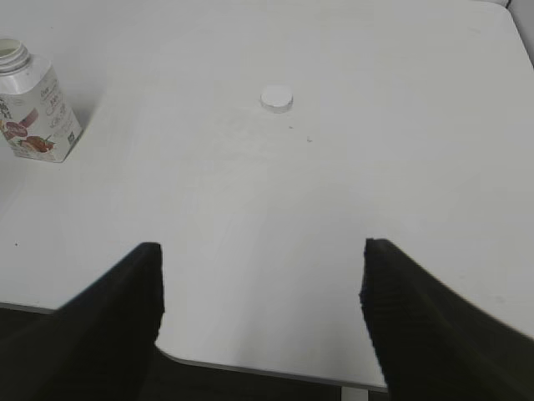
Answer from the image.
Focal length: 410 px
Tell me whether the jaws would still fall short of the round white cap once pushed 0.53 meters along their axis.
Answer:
No
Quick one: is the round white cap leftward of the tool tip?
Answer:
No
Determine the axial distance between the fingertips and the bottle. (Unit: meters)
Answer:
0.288 meters
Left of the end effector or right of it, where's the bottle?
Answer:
Left
